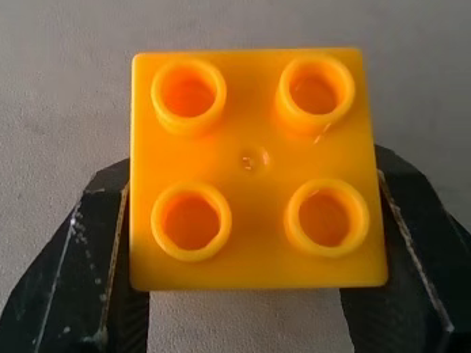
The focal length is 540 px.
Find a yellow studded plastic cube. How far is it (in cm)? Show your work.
Position in the image: (253, 190)
Opposite edges: (130, 172), (374, 166)
Span in the image = √((374 − 130)² + (172 − 166)²) = 244 px
Real span ≈ 3.4 cm
Depth = focal length × real span ÷ span in the image = 540 × 3.4 ÷ 244 = 7.5 cm
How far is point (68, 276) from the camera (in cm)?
6.5
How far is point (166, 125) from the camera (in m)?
0.075
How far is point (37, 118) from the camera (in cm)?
12.2
